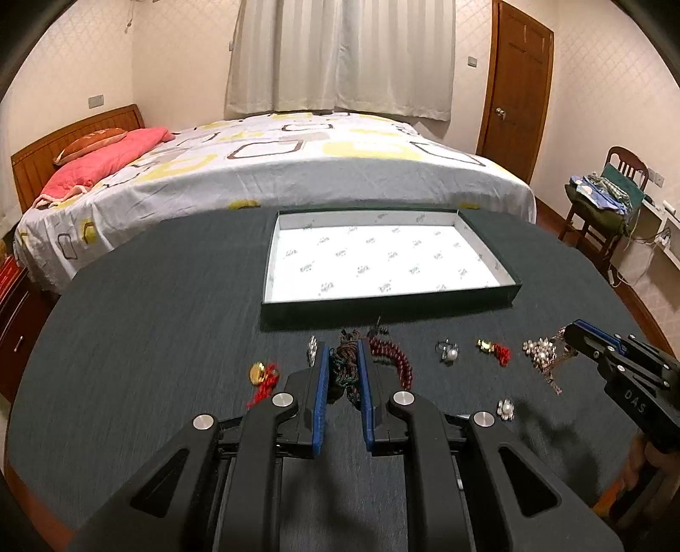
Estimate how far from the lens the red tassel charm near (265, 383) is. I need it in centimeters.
21.7cm
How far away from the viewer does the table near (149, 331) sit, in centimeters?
25.9cm
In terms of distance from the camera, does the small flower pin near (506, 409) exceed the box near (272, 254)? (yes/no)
no
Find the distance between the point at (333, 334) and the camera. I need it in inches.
10.8in
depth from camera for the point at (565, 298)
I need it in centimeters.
33.0cm
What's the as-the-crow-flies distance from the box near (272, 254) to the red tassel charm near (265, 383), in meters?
0.186m
